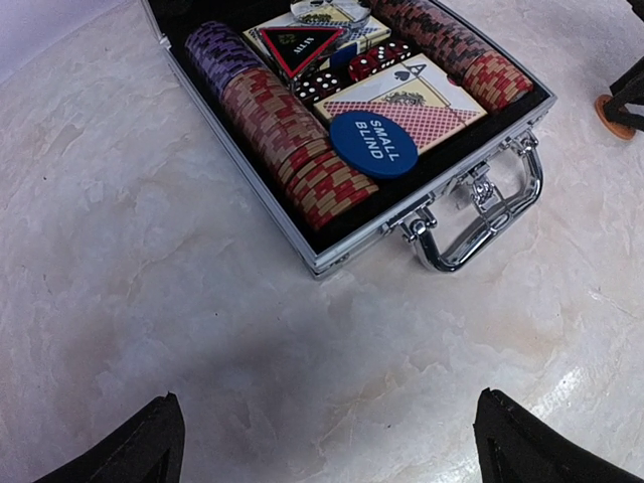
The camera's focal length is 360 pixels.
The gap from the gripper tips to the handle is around 0.146 meters.
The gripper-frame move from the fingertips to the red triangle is 0.003 meters left, 0.111 meters up and 0.182 meters forward.
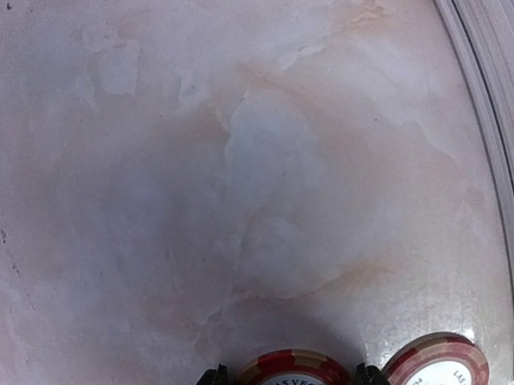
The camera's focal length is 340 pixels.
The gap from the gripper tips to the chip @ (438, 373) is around 0.047 meters.
